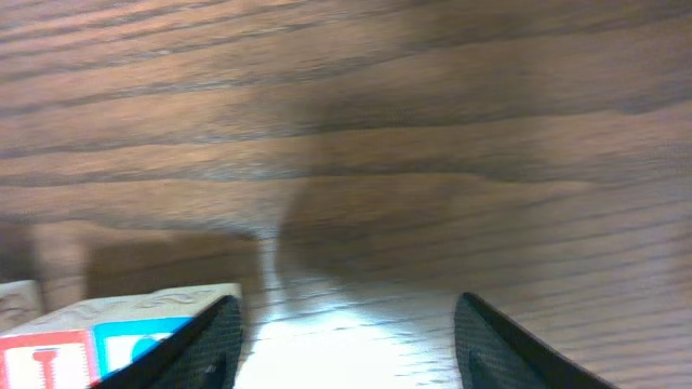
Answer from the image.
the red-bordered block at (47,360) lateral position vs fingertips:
0.081 m to the left
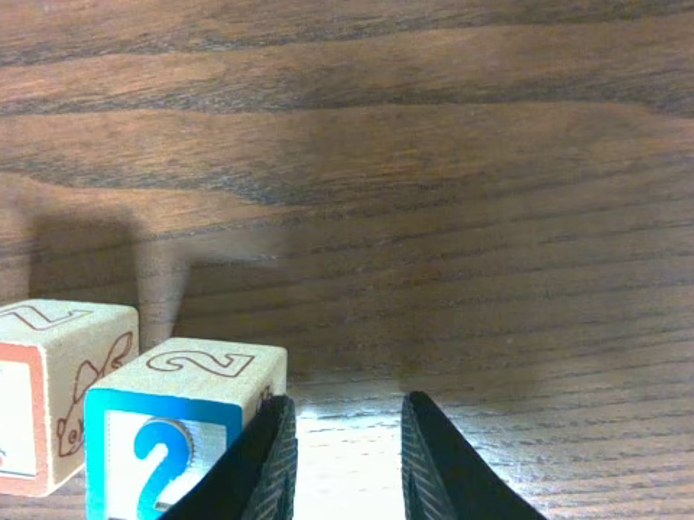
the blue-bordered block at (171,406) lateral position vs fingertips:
0.029 m to the left
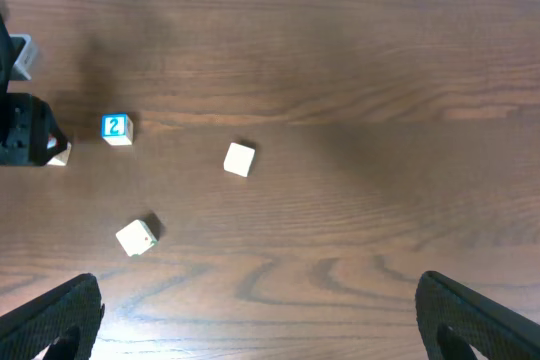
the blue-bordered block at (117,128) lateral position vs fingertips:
0.169 m to the left
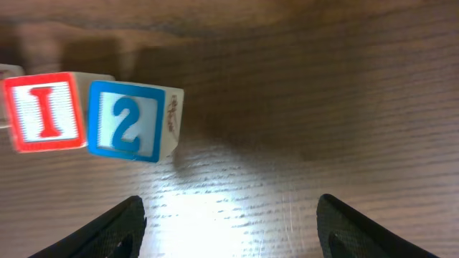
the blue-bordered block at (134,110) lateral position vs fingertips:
0.035 m to the left
